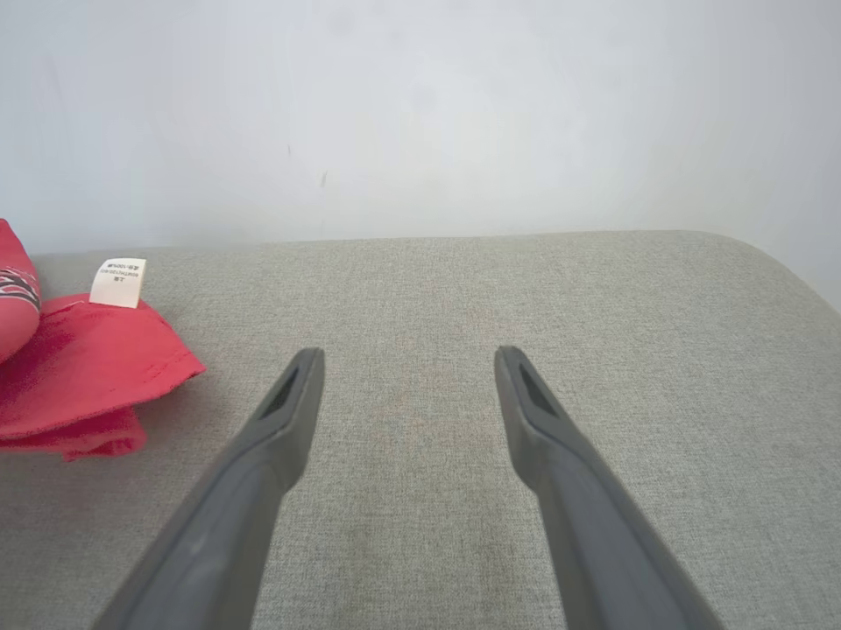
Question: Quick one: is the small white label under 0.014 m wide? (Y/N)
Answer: N

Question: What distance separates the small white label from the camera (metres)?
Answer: roughly 0.240 m

